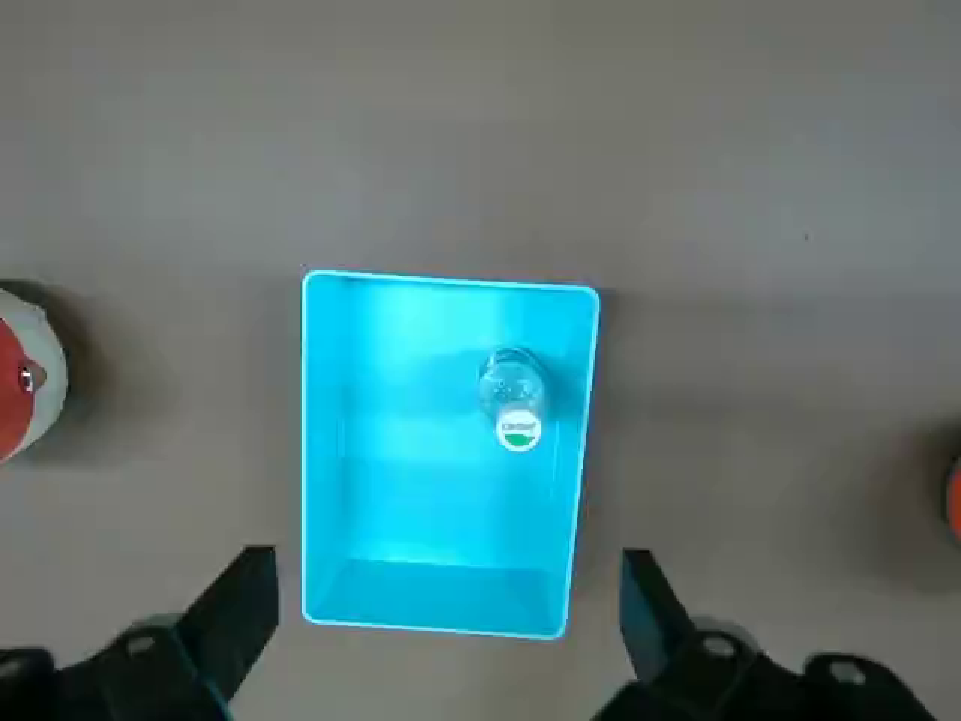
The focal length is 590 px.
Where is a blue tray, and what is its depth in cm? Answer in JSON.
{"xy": [338, 449], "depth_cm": 58.3}
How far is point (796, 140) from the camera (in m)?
0.54
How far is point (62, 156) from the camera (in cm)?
55.3
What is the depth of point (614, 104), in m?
0.54
